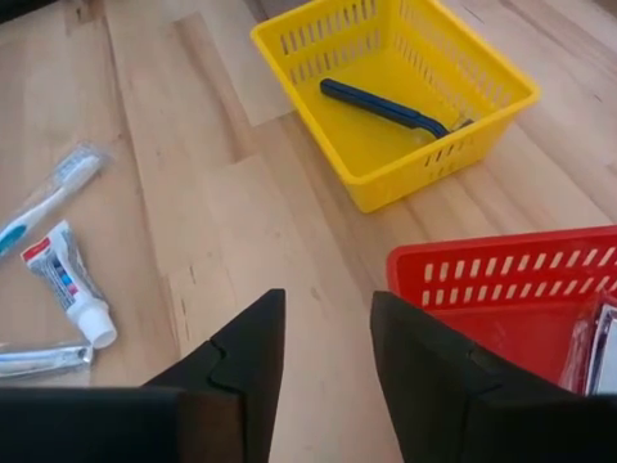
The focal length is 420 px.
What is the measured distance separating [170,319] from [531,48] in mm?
317

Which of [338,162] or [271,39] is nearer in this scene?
[338,162]

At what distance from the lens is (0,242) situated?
28.8 centimetres

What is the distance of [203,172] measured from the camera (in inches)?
11.91

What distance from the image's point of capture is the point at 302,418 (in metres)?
0.211

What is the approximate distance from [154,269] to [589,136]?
0.950 feet

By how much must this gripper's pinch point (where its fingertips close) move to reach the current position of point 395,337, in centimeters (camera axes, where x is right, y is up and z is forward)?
(1.0, -0.3, -2.2)

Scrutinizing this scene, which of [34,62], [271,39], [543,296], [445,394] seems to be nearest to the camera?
[445,394]

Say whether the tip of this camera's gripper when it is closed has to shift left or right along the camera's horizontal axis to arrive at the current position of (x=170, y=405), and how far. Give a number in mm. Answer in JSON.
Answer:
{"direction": "left", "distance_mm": 19}

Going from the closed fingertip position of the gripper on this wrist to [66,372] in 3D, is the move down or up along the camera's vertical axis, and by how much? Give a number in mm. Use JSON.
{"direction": "down", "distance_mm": 64}

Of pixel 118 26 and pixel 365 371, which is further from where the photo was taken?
pixel 118 26

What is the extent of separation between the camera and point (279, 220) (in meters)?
0.272

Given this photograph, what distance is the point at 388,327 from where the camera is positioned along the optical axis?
0.091 meters

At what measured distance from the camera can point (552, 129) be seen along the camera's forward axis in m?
0.273

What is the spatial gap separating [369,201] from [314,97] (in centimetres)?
11.8

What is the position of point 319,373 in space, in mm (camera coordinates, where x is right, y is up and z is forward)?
(6, -75, 221)

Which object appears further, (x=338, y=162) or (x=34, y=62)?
(x=34, y=62)

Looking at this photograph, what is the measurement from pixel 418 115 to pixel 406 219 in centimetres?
7.1

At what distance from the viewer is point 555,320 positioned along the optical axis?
21.2 centimetres

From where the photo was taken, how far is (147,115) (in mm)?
343

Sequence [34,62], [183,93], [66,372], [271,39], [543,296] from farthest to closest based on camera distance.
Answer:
[34,62] > [183,93] > [271,39] > [66,372] > [543,296]

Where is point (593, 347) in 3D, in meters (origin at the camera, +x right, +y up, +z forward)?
(0.133, -0.054, 0.196)

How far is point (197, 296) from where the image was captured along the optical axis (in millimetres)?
255

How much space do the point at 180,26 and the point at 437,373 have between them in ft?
1.382

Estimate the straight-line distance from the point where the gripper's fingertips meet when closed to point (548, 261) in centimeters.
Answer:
12.7

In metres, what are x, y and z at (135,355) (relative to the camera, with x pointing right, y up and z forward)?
(-0.102, -0.073, 0.242)
